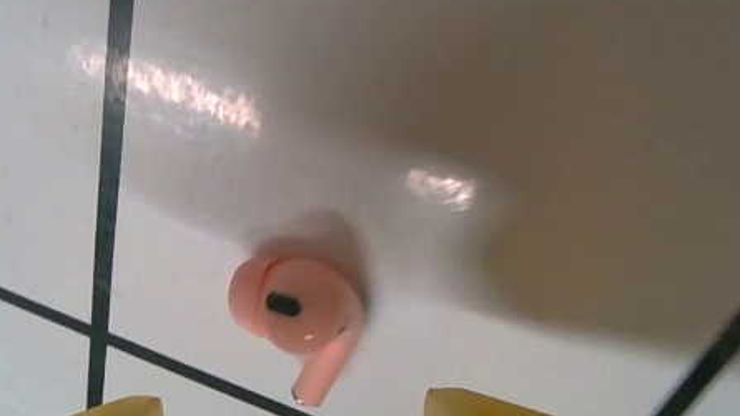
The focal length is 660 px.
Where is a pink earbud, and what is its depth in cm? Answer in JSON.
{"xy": [298, 303], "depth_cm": 10.2}
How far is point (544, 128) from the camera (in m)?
0.088
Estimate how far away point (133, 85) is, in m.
0.105
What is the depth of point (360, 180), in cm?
10.0
